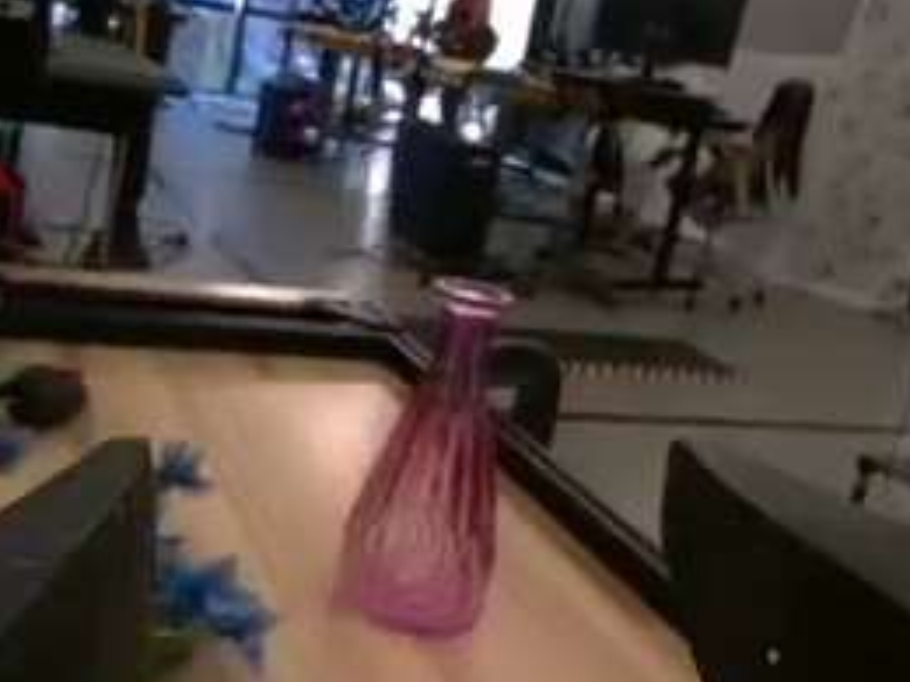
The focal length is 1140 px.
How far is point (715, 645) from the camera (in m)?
0.10
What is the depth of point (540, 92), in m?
4.79
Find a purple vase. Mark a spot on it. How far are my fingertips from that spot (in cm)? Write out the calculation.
Where the fingertips would meet: pixel (425, 485), depth ≈ 10.9 cm
Purple vase: pixel (425, 519), depth ≈ 47.8 cm
Ahead = object depth - fingertip depth = 47.8 - 10.9 = 36.9 cm
Right of the fingertips ≈ 3.6 cm
Down from the fingertips ≈ 7.7 cm
Total distance = √(ahead² + right² + down²) = √(36.9² + 3.6² + 7.7²) = 37.9 cm
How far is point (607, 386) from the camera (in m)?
3.66
